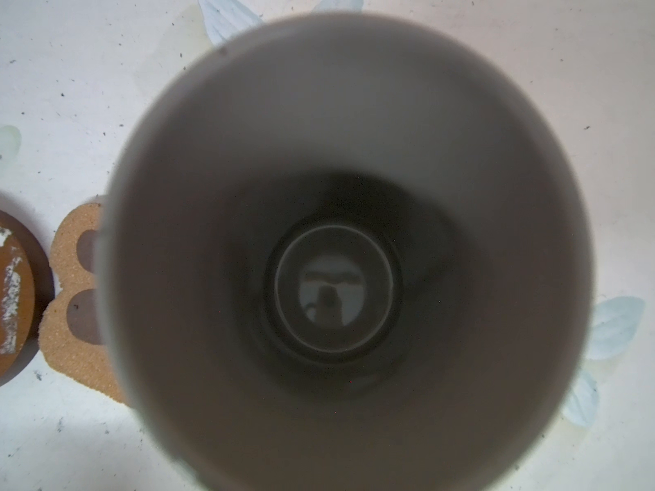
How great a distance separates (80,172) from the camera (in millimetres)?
180

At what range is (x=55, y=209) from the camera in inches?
7.03

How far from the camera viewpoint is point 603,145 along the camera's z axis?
177 mm

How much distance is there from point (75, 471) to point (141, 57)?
240 mm

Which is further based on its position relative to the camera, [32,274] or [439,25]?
[439,25]

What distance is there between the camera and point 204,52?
18.6cm

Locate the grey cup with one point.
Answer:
[348, 255]

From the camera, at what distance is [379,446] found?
64mm

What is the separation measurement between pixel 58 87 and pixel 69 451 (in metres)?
0.208

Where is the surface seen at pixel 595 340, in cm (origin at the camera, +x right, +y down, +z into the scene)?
(17.5, 5.8, 16.6)

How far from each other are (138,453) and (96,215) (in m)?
0.135

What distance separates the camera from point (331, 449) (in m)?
0.066

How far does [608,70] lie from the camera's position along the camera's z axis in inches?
7.13

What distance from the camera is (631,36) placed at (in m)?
0.183

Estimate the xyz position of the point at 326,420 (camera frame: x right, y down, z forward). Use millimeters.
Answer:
(0, 51, 83)

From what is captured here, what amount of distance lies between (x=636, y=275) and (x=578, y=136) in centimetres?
9.4
